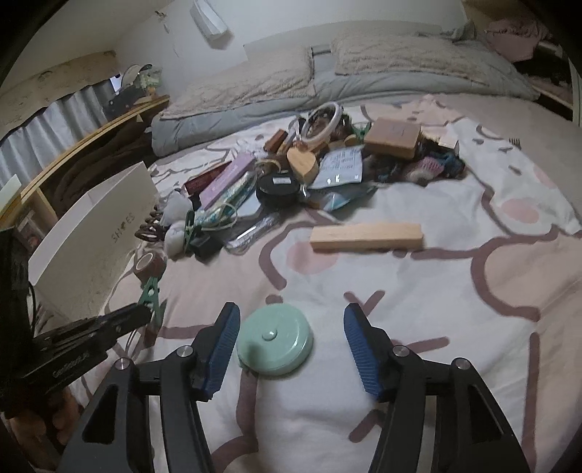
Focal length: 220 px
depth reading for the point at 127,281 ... 25.6 cm
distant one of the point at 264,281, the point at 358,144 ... The point at 358,144
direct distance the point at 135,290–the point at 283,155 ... 27.1 cm
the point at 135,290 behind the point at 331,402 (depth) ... 13.9 cm
